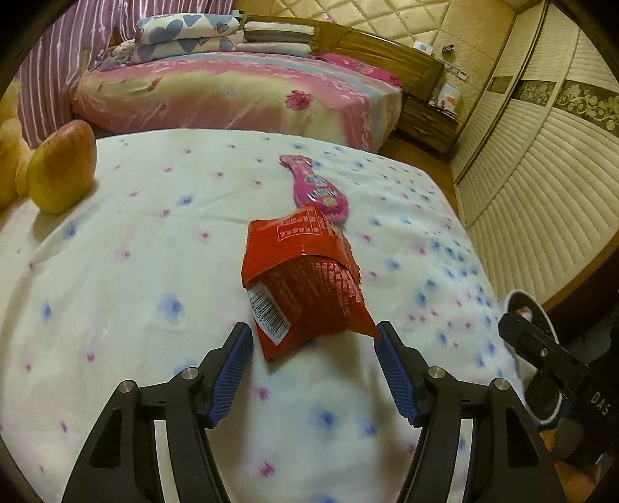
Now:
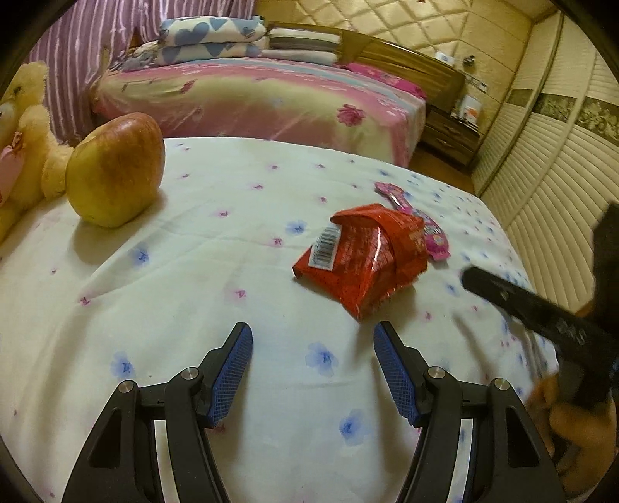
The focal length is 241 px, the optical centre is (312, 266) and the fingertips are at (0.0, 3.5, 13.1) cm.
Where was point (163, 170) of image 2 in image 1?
[95, 164]
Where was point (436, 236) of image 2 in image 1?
[329, 198]
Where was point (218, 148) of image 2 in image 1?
[149, 140]
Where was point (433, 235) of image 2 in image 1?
[324, 197]
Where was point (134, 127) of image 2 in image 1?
[70, 132]
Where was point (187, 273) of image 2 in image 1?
[97, 241]
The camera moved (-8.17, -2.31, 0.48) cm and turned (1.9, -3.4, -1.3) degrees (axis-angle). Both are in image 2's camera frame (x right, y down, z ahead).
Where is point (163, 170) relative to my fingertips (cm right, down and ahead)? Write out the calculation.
In image 1: (95, 164)
Lens distortion: too large to triangulate
Estimated depth ≈ 15.5 cm
Right of the camera ≈ -12.1 cm
Down from the camera ≈ -7.7 cm
From the fingertips = (right, down, depth) - fingertips = (-12.1, -7.7, 15.5) - (0.0, 3.5, 13.1) = (-12.1, -11.2, 2.4) cm
Is that point where the fingertips would close? no
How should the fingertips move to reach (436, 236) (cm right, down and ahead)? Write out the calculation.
In image 1: (329, 198)
Lens distortion: too large to triangulate
Estimated depth ≈ 18.9 cm
Right of the camera ≈ 10.9 cm
Down from the camera ≈ -2.6 cm
From the fingertips = (right, down, depth) - fingertips = (10.9, -2.6, 18.9) - (0.0, 3.5, 13.1) = (10.9, -6.1, 5.8) cm
Is that point where the fingertips would close? no
